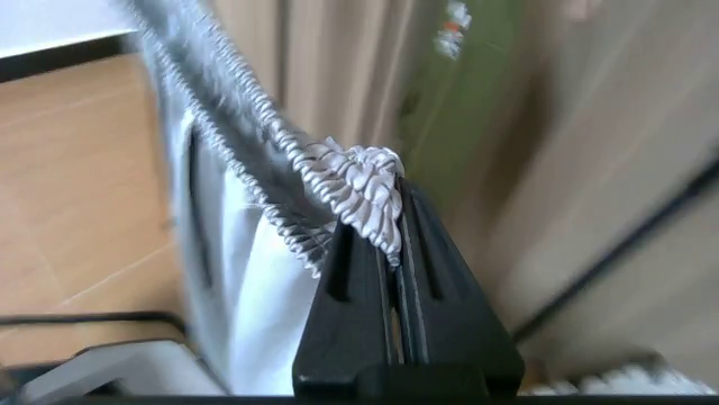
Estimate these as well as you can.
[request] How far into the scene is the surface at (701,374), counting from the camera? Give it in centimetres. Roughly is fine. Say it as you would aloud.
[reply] Sixty-four centimetres
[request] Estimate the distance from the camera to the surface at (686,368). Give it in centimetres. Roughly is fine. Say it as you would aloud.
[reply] Sixty-six centimetres
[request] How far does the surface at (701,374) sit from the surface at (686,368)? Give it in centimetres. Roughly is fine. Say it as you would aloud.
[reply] Two centimetres
